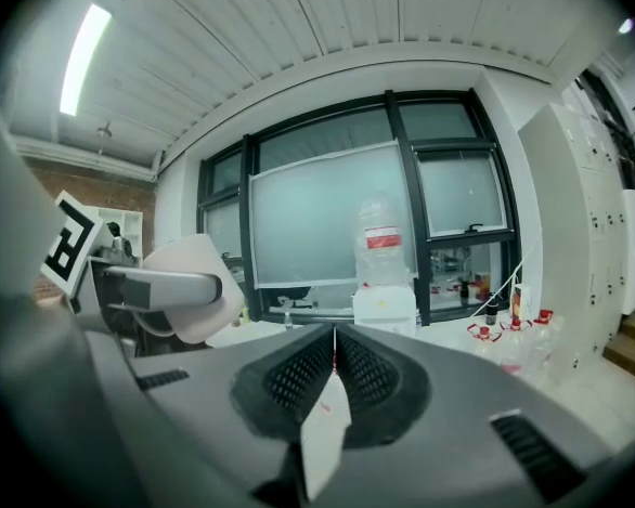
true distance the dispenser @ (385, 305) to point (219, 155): 8.5 ft
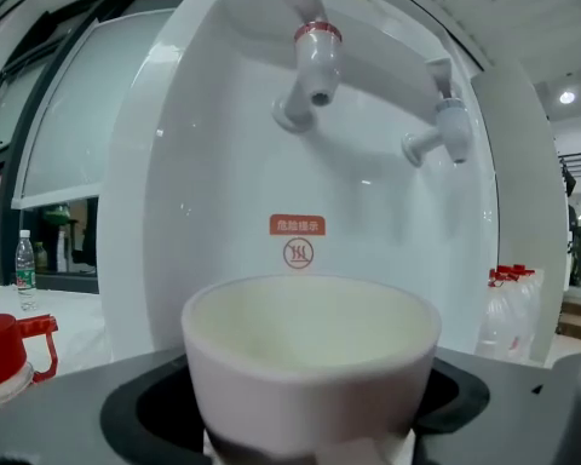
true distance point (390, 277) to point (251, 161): 0.5 ft
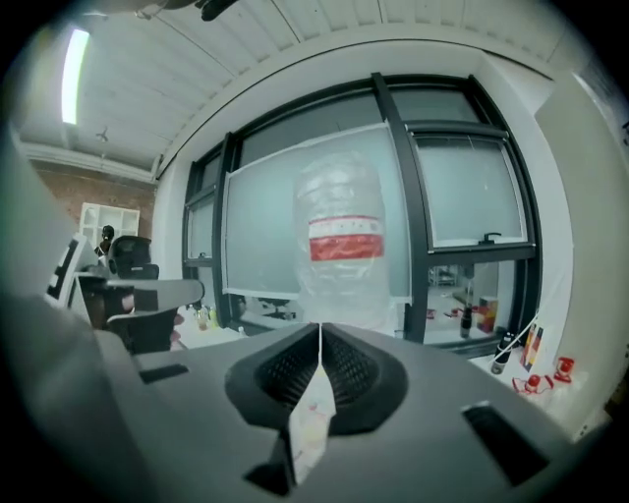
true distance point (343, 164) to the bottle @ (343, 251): 0.7 ft
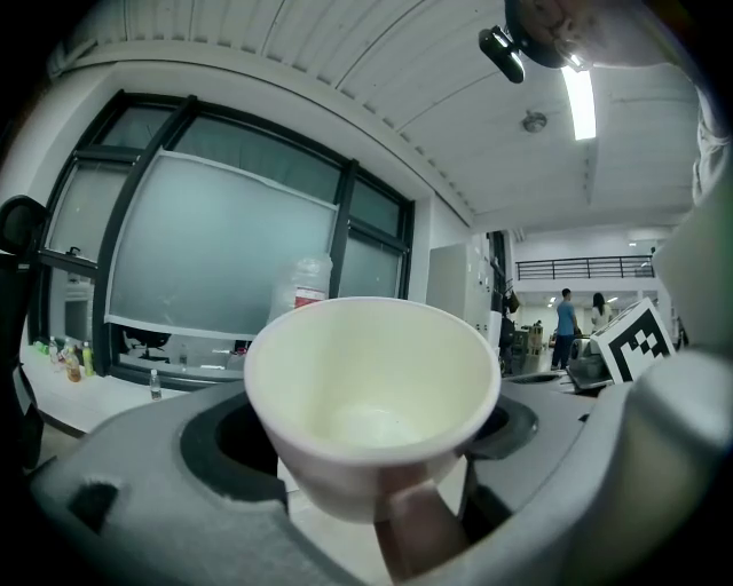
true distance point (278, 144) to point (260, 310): 4.8 ft
